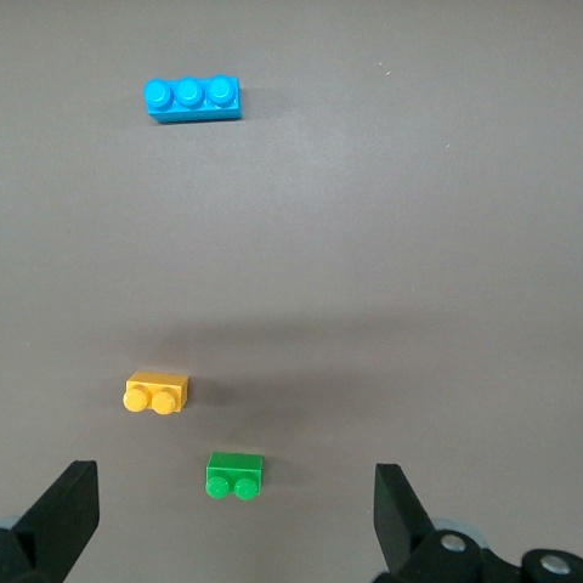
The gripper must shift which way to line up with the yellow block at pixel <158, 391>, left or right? left
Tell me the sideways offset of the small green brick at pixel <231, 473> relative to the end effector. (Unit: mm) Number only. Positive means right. -32
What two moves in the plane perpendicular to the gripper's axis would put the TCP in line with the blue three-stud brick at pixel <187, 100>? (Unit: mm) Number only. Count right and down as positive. -70, -228
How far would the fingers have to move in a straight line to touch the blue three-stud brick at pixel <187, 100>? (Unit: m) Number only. 0.397
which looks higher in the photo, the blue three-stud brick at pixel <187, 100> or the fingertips the blue three-stud brick at pixel <187, 100>
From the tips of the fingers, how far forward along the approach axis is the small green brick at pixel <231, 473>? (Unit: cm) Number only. 35.5
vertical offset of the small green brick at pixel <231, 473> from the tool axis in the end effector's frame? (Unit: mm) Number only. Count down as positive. 169
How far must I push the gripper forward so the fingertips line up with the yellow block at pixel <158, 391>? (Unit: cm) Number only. 34.6
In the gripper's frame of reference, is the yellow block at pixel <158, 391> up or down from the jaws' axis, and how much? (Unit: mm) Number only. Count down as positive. 72
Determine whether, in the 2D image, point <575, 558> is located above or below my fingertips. below
